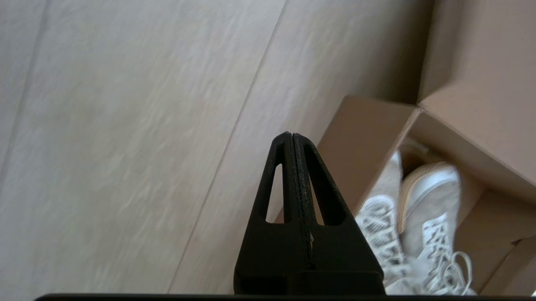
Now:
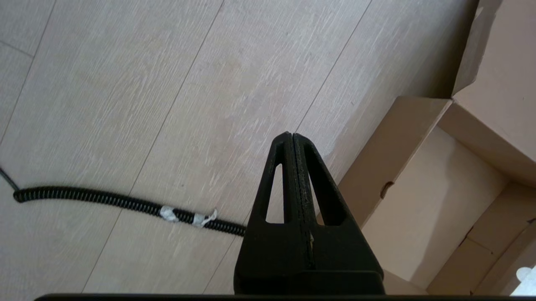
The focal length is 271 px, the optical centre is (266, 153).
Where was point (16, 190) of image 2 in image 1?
out of view
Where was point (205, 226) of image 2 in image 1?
out of view
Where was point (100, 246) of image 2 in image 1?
out of view
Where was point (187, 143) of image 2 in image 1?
[45, 235]
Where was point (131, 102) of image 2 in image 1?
out of view
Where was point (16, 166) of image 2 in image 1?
out of view
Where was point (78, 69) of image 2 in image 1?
out of view
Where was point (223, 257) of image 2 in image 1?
out of view
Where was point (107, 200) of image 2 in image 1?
out of view
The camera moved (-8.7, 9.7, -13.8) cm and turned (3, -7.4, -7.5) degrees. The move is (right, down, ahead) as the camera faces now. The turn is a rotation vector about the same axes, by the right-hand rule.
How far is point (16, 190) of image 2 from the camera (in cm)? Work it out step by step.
In image 1: out of view, so can't triangulate
Depth ≈ 46.4 cm
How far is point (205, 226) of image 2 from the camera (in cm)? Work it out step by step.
In image 1: out of view, so can't triangulate
Depth ≈ 49.4 cm
